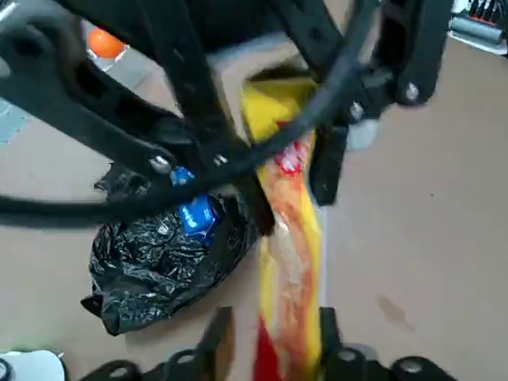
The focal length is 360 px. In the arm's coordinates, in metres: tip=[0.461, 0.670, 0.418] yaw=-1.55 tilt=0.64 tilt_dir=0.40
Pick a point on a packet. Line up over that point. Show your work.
Packet: pixel (287, 251)
Going straight down, the gripper lands at: (371, 360)
Offset right in the picture ≈ 0.021 m (measured in the arm's xy plane; from this camera angle, the point appears left of the landing spot)
Offset up in the picture ≈ 0.014 m
Picture right, in the arm's axes = (cos(yaw), sin(yaw)) = (cos(-1.55), sin(-1.55)) = (0.021, -1.000)
Picture up, in the arm's axes = (-sin(yaw), cos(yaw)) = (1.000, 0.021)
Move = offset right * picture right + offset up * picture up = 0.021 * (0.021, -1.000) + 0.014 * (1.000, 0.021) = (0.014, -0.021) m
Target = tip + move = (0.461, 0.670) + (0.014, -0.021) = (0.475, 0.649) m
Distance to move = sqrt(0.014^2 + (-0.021)^2) = 0.025 m
Lined up before the move (within 0.02 m)? 0.025 >= 0.02, so no
